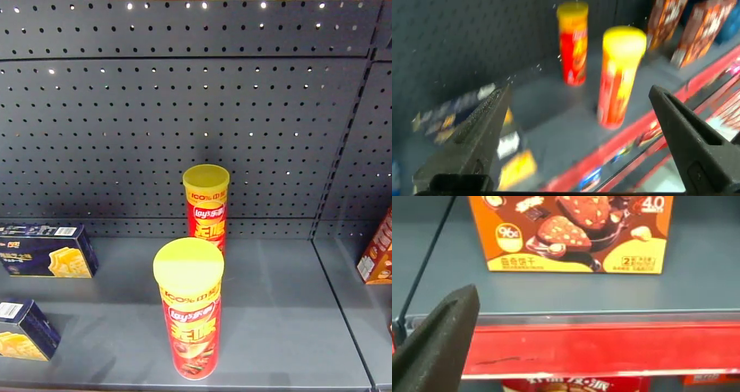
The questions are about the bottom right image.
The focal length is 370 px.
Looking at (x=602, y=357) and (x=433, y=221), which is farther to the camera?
(x=433, y=221)

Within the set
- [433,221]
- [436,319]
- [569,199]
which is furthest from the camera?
[433,221]

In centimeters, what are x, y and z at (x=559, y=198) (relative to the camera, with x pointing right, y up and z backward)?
(-0.4, 6.1, -24.3)

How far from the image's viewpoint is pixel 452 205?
0.372m

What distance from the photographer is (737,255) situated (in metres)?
0.294

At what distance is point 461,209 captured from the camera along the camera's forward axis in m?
0.367

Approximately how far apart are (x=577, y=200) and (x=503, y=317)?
0.312ft

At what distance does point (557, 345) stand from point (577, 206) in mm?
95

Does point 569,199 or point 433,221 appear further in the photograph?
point 433,221

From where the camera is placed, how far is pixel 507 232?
267 mm

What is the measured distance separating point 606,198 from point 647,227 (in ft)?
0.116

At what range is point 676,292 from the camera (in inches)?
10.58

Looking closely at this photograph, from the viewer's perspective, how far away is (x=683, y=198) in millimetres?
356

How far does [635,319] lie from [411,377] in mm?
189

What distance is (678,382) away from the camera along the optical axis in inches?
25.05

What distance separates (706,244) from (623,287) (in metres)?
0.089

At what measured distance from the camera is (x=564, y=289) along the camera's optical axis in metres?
0.280

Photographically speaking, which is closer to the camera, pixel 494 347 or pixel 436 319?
pixel 436 319

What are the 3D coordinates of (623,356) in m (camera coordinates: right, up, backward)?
(0.042, -0.044, -0.259)

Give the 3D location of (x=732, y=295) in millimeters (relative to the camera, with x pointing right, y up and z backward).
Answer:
(124, -1, -264)

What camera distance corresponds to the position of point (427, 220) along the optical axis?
35.6 cm

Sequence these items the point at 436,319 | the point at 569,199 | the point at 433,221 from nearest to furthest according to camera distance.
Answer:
the point at 436,319
the point at 569,199
the point at 433,221

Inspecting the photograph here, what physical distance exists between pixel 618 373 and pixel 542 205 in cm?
12.9
